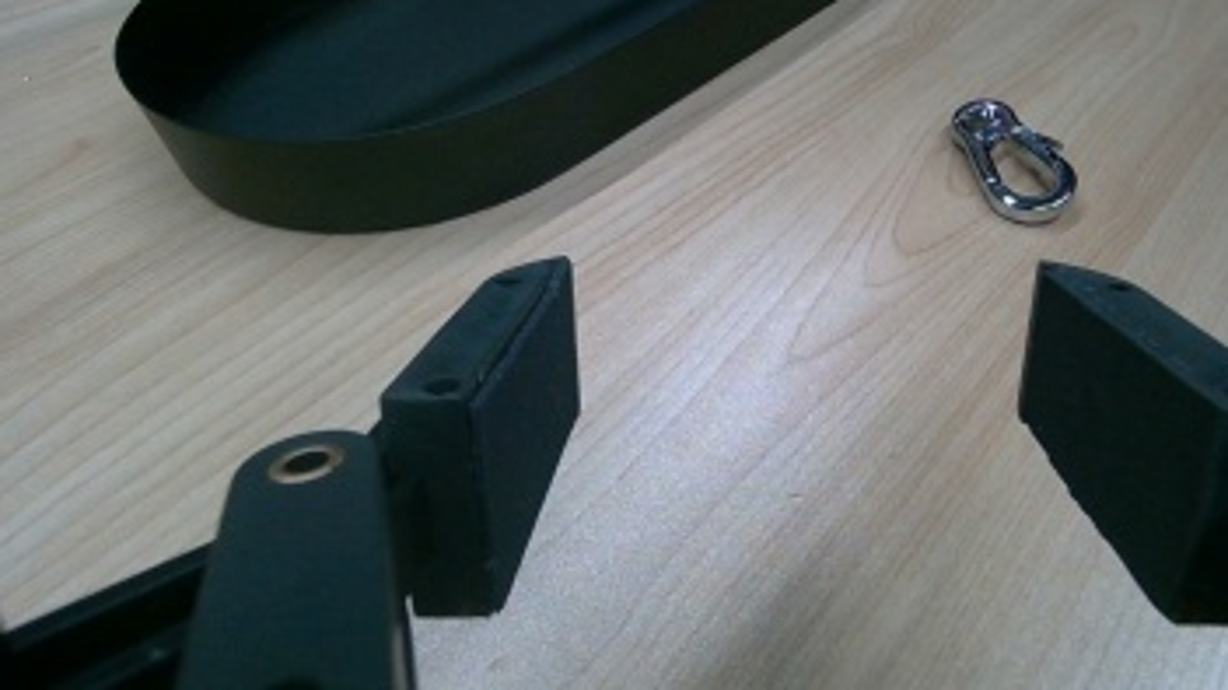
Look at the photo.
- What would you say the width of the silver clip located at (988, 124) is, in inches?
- ~1 inch
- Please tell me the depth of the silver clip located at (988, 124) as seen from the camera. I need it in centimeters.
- ~22 centimeters
